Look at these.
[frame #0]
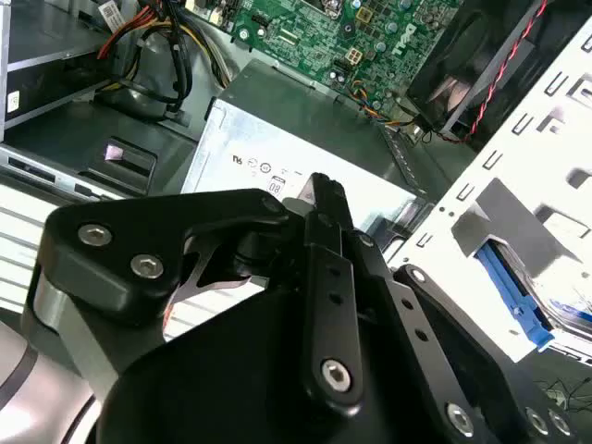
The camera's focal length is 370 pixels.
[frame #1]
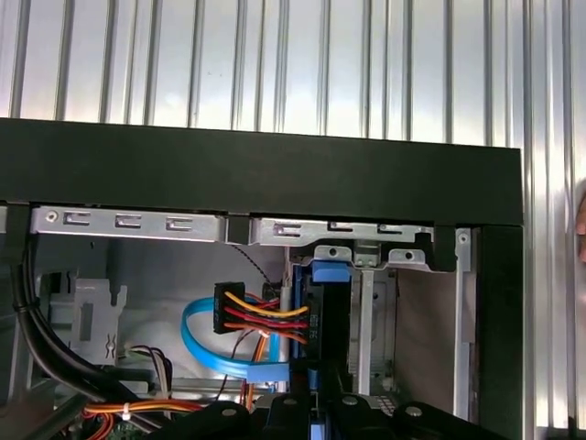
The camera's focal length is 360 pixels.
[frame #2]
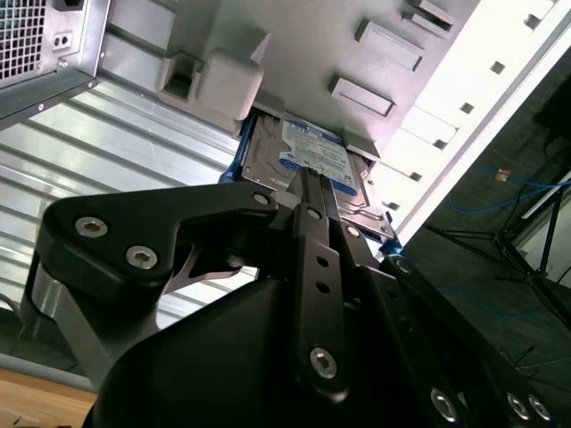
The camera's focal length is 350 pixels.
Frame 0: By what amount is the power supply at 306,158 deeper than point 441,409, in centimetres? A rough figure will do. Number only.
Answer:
15
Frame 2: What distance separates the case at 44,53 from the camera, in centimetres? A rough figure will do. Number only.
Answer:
25
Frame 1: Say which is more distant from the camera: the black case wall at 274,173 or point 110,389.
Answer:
point 110,389
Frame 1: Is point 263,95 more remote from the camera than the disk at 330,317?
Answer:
Yes
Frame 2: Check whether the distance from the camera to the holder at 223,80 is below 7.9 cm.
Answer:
No
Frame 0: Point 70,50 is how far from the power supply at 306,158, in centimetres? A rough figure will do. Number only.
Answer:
19
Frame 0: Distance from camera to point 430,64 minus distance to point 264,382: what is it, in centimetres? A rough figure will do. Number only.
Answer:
19
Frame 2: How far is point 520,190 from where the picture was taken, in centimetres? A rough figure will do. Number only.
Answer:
130
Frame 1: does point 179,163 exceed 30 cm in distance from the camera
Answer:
No
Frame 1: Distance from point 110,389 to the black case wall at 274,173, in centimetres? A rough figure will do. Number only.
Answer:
17
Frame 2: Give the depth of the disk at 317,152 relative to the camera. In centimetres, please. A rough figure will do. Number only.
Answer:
27
